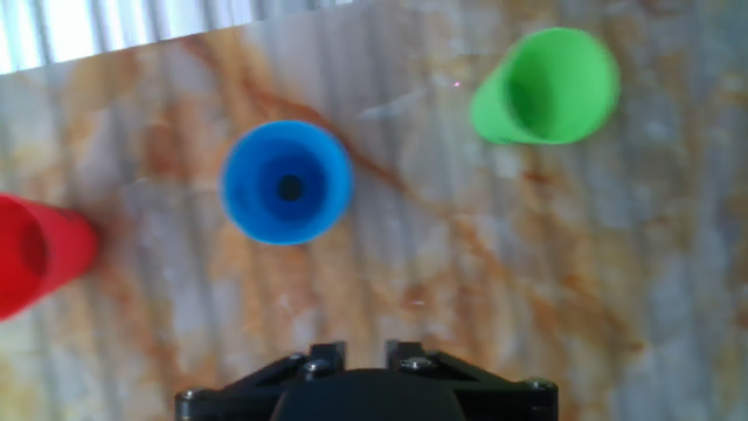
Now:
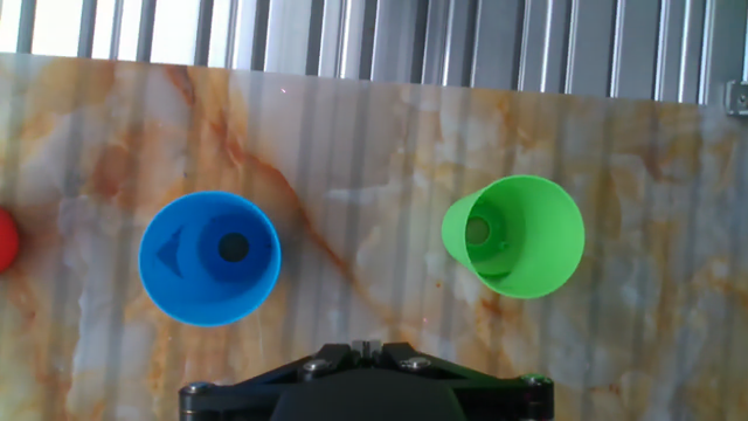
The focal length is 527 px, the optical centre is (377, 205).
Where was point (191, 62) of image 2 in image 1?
[201, 29]
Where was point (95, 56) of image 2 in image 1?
[112, 48]
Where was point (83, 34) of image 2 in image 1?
[94, 30]
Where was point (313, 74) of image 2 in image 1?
[316, 7]
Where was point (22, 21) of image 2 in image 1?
[33, 33]
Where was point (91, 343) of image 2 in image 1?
[191, 306]
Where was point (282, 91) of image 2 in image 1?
[292, 32]
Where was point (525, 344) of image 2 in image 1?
[574, 202]
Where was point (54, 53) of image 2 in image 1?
[74, 56]
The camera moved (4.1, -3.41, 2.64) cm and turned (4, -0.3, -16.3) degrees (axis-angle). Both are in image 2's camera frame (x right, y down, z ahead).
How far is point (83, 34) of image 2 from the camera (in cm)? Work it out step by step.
In image 1: (94, 30)
Lens distortion: small
Without the rotation = (94, 30) rotated by (-4, 0.3, 16.3) degrees = (158, 1)
Shift in x = 158 − 83 = 75 px
Pixels from centre = 158 − 377 = -219 px
Depth = (focal length × move right − pixels from centre × move ahead) ÷ shift = (527 × 4.1 − (-219) × 2.64) ÷ 75 = (2160.7 − (-578.16)) ÷ 75 = 2738.86 ÷ 75 = 36.5 cm
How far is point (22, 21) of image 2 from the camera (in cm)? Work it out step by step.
In image 1: (33, 33)
Lens distortion: small
Without the rotation = (33, 33) rotated by (-4, 0.3, 16.3) degrees = (101, -13)
Shift in x = 101 − 22 = 79 px
Pixels from centre = 101 − 377 = -276 px
Depth = (focal length × move right − pixels from centre × move ahead) ÷ shift = (527 × 4.1 − (-276) × 2.64) ÷ 79 = (2160.7 − (-728.64)) ÷ 79 = 2889.34 ÷ 79 = 36.6 cm
